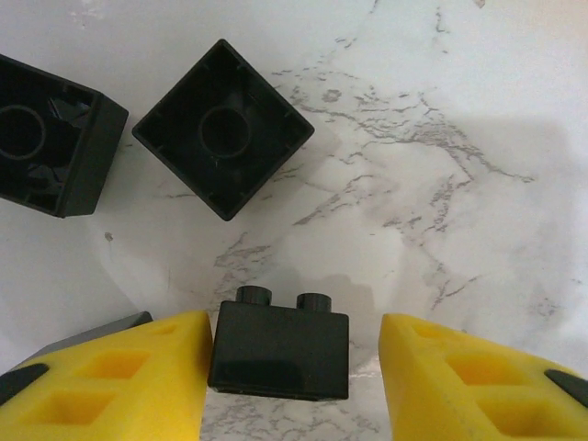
**Looking at the black brick, how wide is it?
(A) 9 mm
(B) 2 mm
(C) 19 mm
(D) 4 mm**
C

**Looking at this photo, what's the depth of the black brick?
(A) 79 mm
(B) 118 mm**
A

**How long is the black brick, as best you can tell?
(A) 62 mm
(B) 126 mm
(C) 255 mm
(D) 30 mm**
D

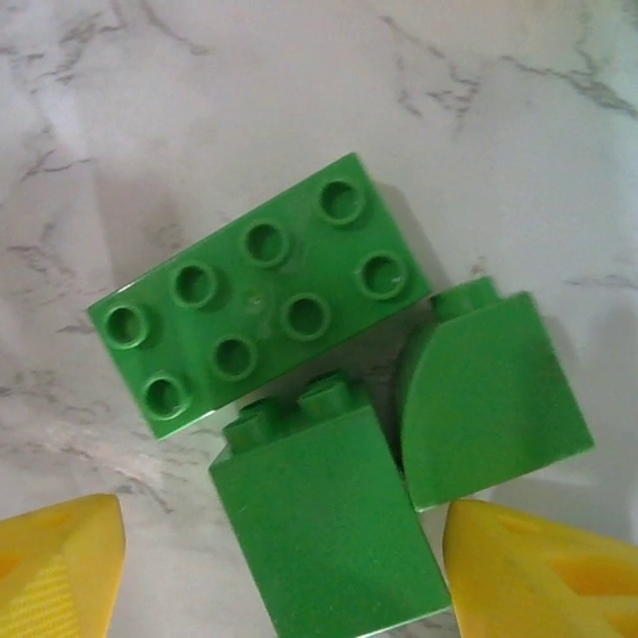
**Looking at the curved-top green plastic brick located at <489, 399>, how wide is it?
(A) 125 mm
(B) 59 mm
(C) 269 mm
(D) 27 mm**
D

**Looking at this photo, what's the depth of the long eight-stud green plastic brick located at <255, 299>?
(A) 101 mm
(B) 148 mm**
A

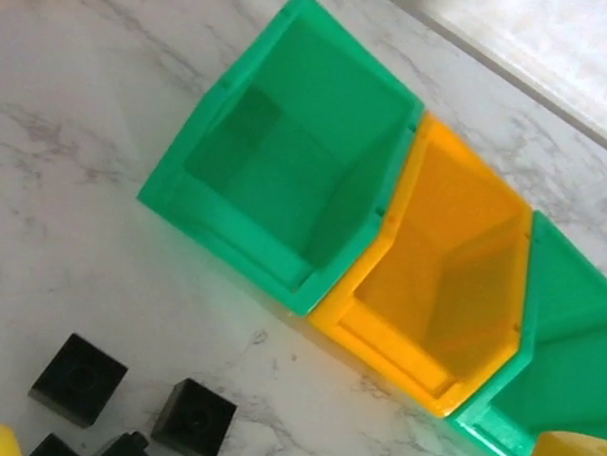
**Looking at one of the black legos, how wide is it?
(A) 47 mm
(B) 31 mm**
B

**Looking at this photo, what's the depth of the black legos?
(A) 236 mm
(B) 771 mm
(C) 426 mm**
A

